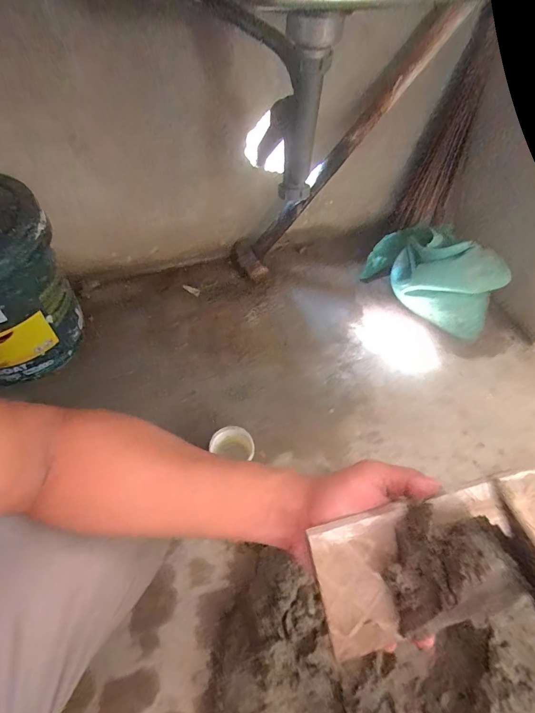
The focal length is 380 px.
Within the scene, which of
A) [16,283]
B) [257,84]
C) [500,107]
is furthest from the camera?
[500,107]

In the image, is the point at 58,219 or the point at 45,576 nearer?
the point at 45,576

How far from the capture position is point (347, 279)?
1054mm

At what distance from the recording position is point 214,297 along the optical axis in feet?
3.37

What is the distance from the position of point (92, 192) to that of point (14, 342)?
0.43m

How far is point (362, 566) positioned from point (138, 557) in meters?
0.21

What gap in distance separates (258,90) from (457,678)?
1066 millimetres

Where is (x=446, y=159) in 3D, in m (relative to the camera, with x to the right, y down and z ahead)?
(0.452, -0.498, 0.962)

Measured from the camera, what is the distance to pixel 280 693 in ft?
1.67

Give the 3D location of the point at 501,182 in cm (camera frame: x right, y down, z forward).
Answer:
(55.3, -41.3, 89.9)

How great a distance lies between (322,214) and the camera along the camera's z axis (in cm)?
108.1

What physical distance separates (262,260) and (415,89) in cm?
51.8

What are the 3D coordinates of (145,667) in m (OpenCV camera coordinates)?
(-0.179, 0.457, 0.559)

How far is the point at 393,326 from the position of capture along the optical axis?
957mm

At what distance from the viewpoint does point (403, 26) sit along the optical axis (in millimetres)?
705

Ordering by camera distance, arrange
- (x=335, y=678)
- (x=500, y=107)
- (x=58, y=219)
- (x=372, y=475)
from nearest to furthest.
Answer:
(x=372, y=475) → (x=335, y=678) → (x=500, y=107) → (x=58, y=219)

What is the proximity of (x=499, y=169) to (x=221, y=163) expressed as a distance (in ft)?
2.15

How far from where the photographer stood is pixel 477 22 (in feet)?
2.55

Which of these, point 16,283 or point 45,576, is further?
point 16,283

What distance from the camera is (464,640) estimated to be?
55.6 centimetres

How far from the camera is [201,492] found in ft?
1.01

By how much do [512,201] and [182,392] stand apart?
88.6cm

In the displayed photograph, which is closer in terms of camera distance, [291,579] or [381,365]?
[291,579]
